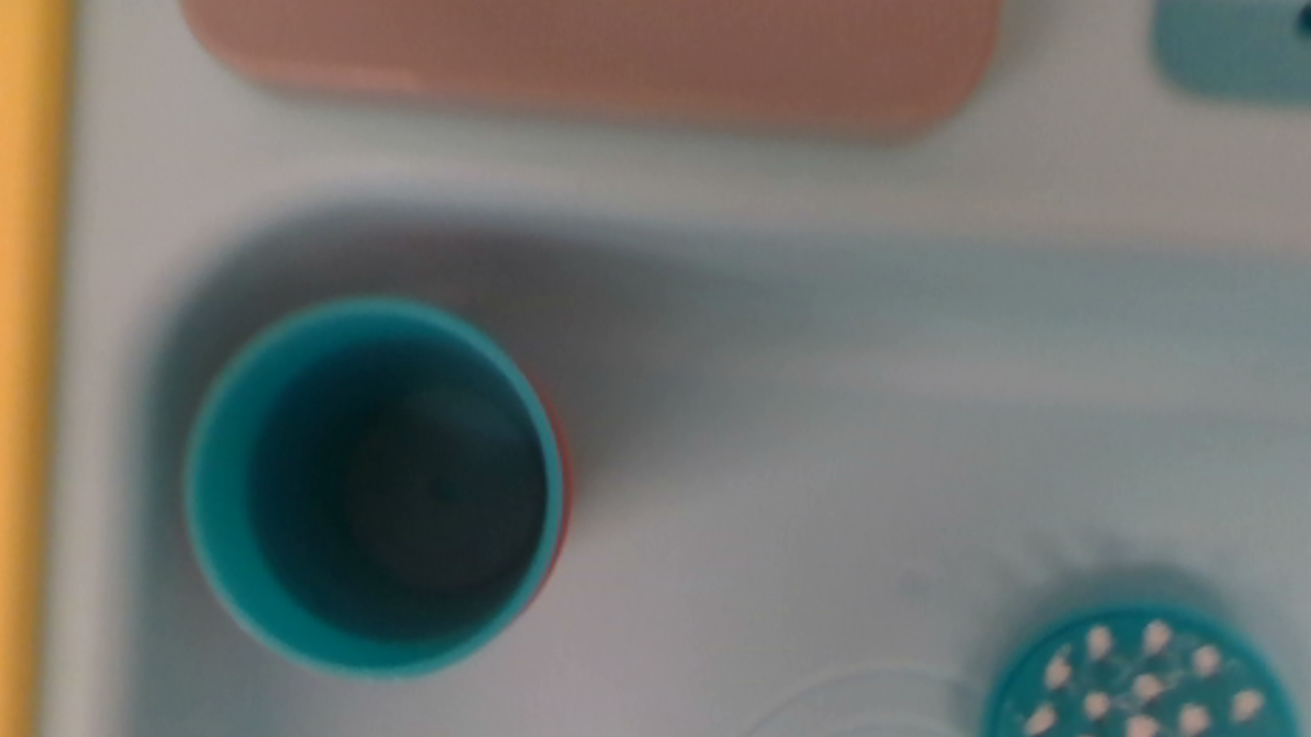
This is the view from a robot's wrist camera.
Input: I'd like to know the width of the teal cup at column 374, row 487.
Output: Roughly 4.2 cm
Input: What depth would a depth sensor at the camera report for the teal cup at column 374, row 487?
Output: Roughly 24.4 cm
